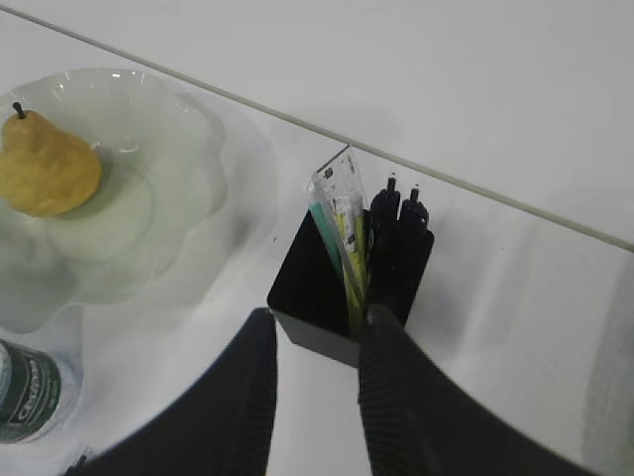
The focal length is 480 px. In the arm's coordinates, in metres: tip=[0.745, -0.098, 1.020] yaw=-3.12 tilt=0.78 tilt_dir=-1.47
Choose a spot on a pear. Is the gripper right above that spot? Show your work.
Pear: at (50, 169)
Spot straight below the gripper: (337, 371)
Gap right in the image ≈ -0.214 m
Gap up in the image ≈ 0.150 m
Image right, in the arm's axes = (cos(yaw), sin(yaw)) = (cos(-3.12), sin(-3.12)) = (-1.000, -0.022)
Image up, in the arm's axes = (-sin(yaw), cos(yaw)) = (0.022, -1.000)
Move = gap right · image right + gap up · image up = -0.214 · (-1.000, -0.022) + 0.150 · (0.022, -1.000) = (0.217, -0.145) m
New position = tip + move = (0.745, -0.098) + (0.217, -0.145) = (0.962, -0.243) m
Length of the move = √(0.217² + (-0.145)²) = 0.261 m
Lined up (within 0.02 m)? 0.261 ≥ 0.02, so no
